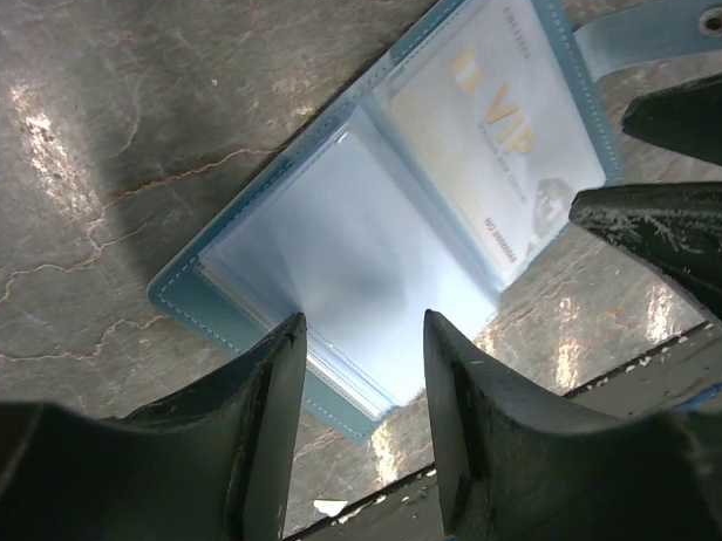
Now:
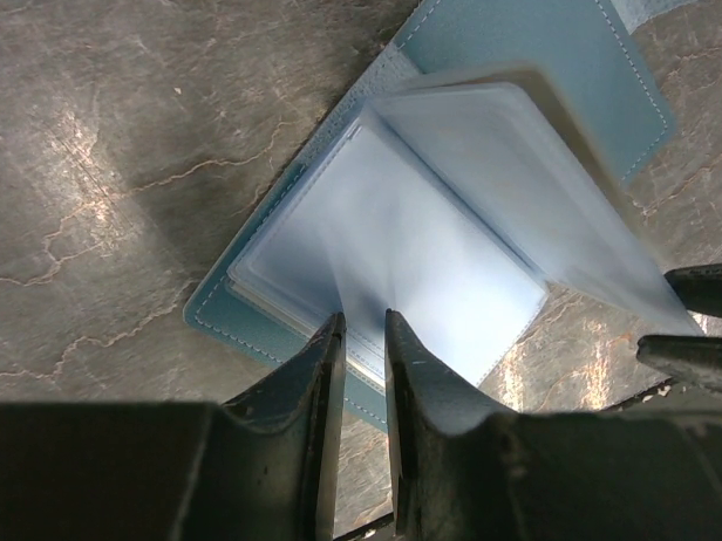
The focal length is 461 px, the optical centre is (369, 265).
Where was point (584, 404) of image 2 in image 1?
[574, 376]
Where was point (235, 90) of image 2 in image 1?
[267, 82]
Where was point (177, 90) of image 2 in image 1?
[214, 82]
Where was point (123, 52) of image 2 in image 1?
[164, 44]
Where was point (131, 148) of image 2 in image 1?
[170, 137]
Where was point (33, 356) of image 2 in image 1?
[74, 339]
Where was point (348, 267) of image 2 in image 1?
moved
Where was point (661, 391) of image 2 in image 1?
[643, 362]
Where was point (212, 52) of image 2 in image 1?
[247, 44]
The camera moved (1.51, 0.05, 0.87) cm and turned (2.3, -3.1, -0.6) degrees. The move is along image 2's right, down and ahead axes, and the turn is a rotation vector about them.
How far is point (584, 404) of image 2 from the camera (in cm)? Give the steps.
In image 1: (574, 376)
Lens distortion: small
With the camera's turn undone = (574, 376) rotated by (-2.3, 3.1, 0.6) degrees = (606, 401)
Disparity in x = 606 - 584 = 22 px
Pixels from centre = 606 - 369 = 237 px
Depth = (focal length * move right - pixels from centre * move ahead) / disparity = (461 * 1.51 - 237 * 0.87) / 22 = (696.11 - 206.19) / 22 = 489.92 / 22 = 22.3 cm
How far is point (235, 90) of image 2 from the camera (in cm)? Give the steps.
In image 1: (267, 82)
Lens distortion: small
With the camera's turn undone = (267, 82) rotated by (-2.3, 3.1, 0.6) degrees = (296, 104)
Disparity in x = 296 - 235 = 61 px
Pixels from centre = 296 - 369 = -73 px
Depth = (focal length * move right - pixels from centre * move ahead) / disparity = (461 * 1.51 - (-73) * 0.87) / 61 = (696.11 - (-63.51)) / 61 = 759.62 / 61 = 12.5 cm
